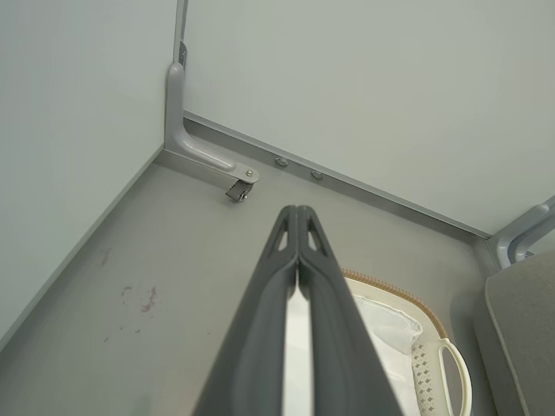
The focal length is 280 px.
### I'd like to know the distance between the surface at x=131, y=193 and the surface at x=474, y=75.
0.714 meters

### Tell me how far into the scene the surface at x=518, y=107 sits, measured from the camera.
0.528 meters

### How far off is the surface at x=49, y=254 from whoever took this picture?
0.349 meters

